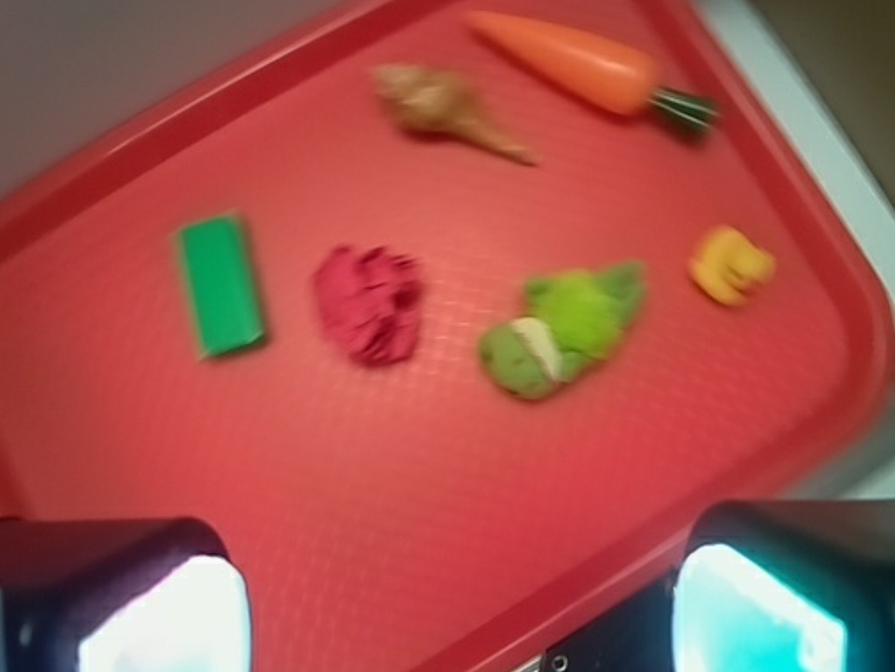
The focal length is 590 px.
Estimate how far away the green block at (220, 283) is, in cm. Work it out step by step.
True size ≈ 6.0 cm
Edge pixels: (207, 221), (234, 349)
Size in pixels = √((234 − 207)² + (349 − 221)²) = 131 px
Distance = focal length × true size / size in pixels = 590 × 6.0 / 131 = 27.0 cm
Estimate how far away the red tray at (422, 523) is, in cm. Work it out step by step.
True size ≈ 29.9 cm
Edge pixels: (218, 71), (577, 627)
Size in pixels = √((577 − 218)² + (627 − 71)²) = 662 px
Distance = focal length × true size / size in pixels = 590 × 29.9 / 662 = 26.6 cm
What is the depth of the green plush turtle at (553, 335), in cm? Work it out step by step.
True size ≈ 6.7 cm
Edge pixels: (508, 391), (609, 268)
Size in pixels = √((609 − 508)² + (391 − 268)²) = 159 px
Distance = focal length × true size / size in pixels = 590 × 6.7 / 159 = 24.9 cm
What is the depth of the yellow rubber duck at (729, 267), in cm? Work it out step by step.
True size ≈ 3.0 cm
Edge pixels: (700, 246), (756, 287)
Size in pixels = √((756 − 700)² + (287 − 246)²) = 69 px
Distance = focal length × true size / size in pixels = 590 × 3.0 / 69 = 25.7 cm
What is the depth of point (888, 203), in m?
0.28
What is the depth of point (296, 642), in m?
0.25
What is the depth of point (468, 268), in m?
0.27
